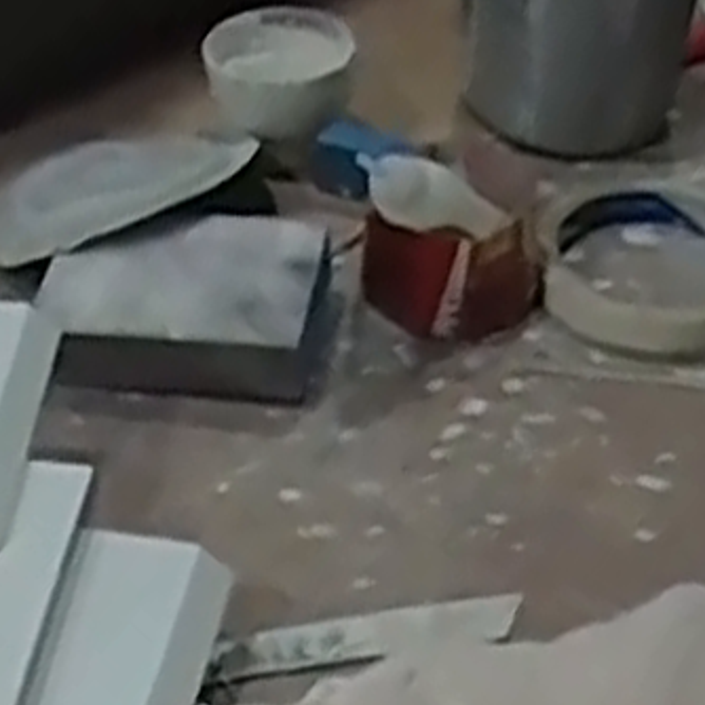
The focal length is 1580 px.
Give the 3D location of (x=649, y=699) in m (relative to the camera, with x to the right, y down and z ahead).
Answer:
(0.052, 0.061, 0.271)

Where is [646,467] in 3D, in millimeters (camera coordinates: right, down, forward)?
(103, 40, 546)

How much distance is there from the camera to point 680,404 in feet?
1.870

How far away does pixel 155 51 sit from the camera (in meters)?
0.990

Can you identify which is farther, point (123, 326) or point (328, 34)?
point (328, 34)

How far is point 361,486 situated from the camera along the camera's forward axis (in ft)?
1.749

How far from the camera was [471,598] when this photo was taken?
492mm

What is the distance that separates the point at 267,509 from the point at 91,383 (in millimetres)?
90

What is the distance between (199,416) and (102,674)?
0.151 meters

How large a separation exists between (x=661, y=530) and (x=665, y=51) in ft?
0.865

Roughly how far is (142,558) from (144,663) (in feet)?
0.144

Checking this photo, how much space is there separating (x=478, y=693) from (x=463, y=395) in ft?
0.966

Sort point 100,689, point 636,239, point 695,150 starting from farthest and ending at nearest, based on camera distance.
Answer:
1. point 695,150
2. point 636,239
3. point 100,689

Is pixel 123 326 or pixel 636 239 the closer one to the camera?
pixel 123 326

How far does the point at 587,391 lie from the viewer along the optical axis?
1.888 ft

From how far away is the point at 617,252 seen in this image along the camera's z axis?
25.71 inches

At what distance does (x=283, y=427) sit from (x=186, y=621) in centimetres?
13.3

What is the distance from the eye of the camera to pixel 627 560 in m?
0.510

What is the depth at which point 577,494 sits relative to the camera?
0.534 meters

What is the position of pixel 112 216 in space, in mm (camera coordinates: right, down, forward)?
(-89, -50, 598)

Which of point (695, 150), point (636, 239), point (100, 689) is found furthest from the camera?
point (695, 150)

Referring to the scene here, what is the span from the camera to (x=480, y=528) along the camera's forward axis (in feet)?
1.709
